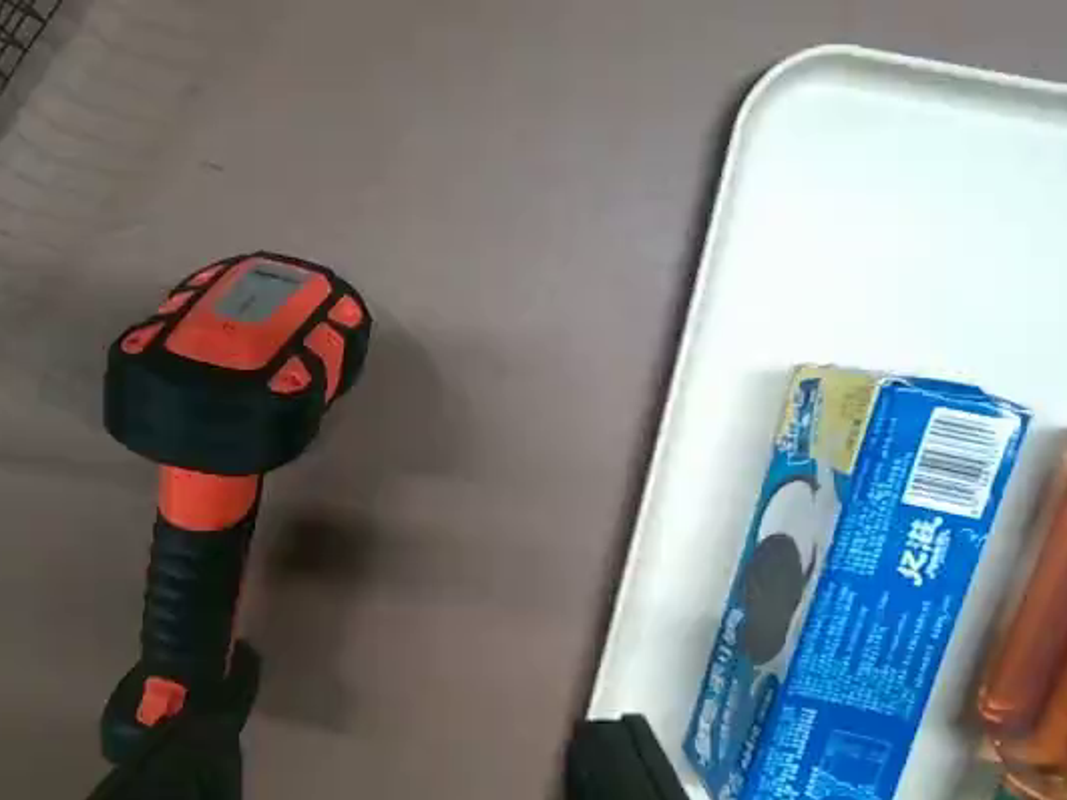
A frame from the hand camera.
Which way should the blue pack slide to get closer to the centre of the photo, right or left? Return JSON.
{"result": "left"}
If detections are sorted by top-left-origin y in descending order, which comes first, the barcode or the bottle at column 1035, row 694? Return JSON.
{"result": "the bottle"}
